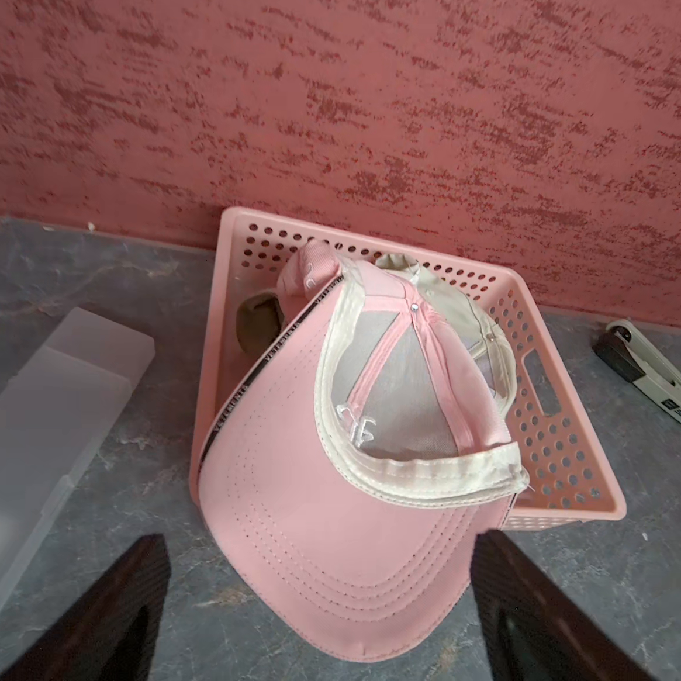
Prompt: What is the forward (approach-axis) distance from the jaw tips to the basket at (564, 465)? Say it as you would aloud.
Response: Twenty-one centimetres

Prompt: The gripper needs to line up with the basket at (564, 465); what side-to-side move does that take? Say it as you would aloud.
Response: Right: twenty-three centimetres

